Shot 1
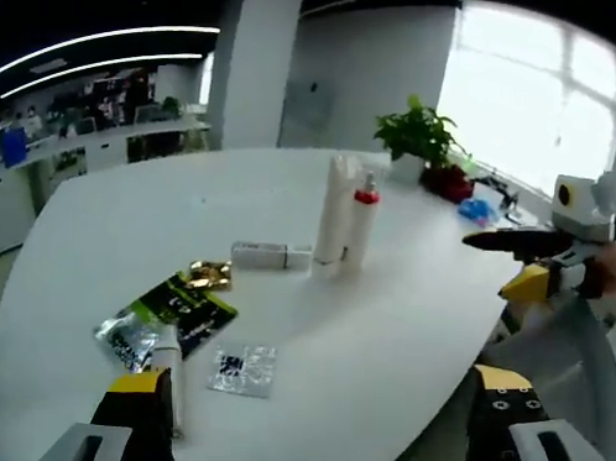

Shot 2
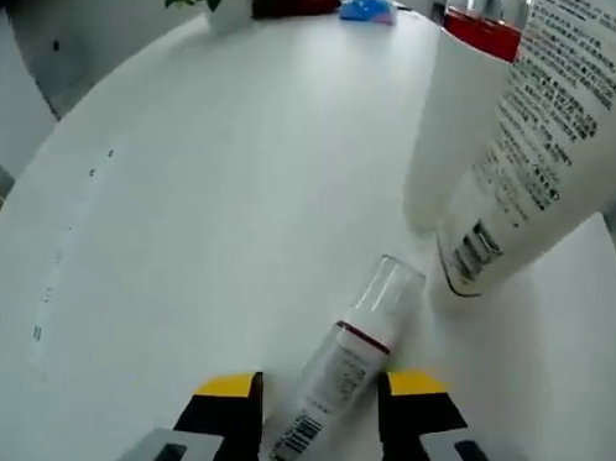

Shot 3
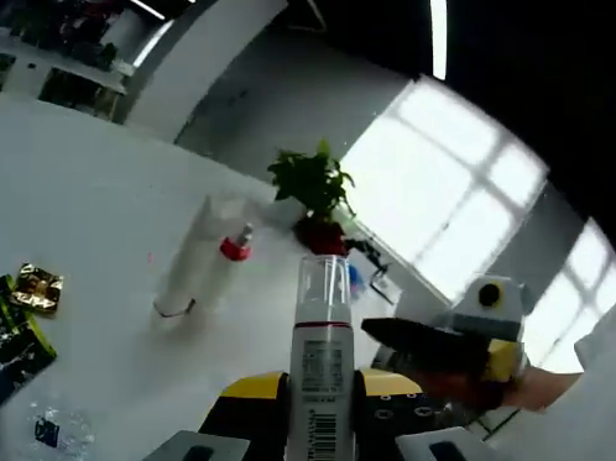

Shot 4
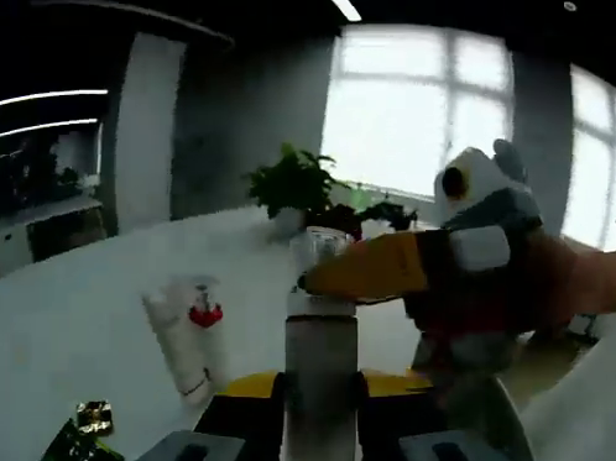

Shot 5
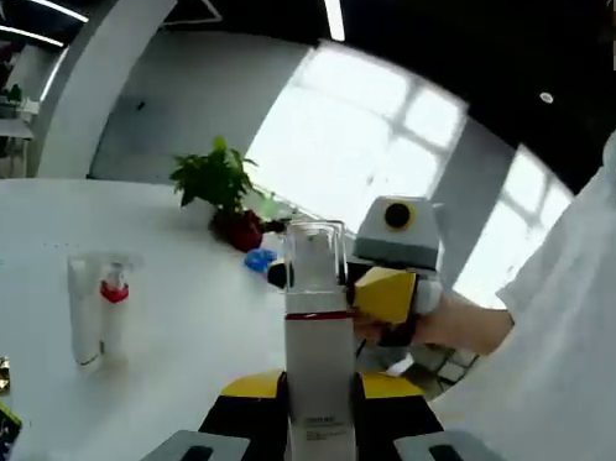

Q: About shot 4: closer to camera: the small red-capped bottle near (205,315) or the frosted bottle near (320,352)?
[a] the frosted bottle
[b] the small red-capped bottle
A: a
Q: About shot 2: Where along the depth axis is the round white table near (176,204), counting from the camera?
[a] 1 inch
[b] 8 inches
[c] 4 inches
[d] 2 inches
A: b
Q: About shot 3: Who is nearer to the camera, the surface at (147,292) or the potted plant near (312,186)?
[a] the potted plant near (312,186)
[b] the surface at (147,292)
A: b
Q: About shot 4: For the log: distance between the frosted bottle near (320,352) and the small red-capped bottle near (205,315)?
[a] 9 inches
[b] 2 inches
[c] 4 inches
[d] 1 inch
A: a
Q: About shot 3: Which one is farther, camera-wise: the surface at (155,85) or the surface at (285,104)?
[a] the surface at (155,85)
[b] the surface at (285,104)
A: b
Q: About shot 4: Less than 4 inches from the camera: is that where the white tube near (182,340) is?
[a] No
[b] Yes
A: a
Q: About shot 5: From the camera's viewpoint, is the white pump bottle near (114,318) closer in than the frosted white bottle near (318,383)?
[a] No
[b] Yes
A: a
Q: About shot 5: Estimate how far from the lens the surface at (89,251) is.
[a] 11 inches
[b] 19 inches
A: b
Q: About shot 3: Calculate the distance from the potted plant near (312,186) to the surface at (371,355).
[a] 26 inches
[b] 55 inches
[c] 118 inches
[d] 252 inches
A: a
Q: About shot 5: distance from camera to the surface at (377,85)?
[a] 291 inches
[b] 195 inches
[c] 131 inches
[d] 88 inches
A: d
